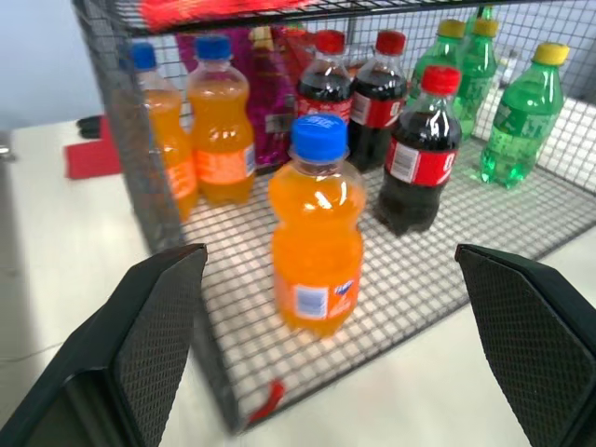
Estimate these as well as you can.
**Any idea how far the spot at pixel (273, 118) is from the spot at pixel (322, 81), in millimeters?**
80 mm

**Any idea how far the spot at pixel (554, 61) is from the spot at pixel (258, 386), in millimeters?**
413 mm

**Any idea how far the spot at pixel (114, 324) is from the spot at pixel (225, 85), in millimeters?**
298 mm

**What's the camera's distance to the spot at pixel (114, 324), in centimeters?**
6.2 cm

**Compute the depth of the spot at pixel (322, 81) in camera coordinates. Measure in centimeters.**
36.2 cm

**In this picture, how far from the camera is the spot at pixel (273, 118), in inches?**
16.5 in

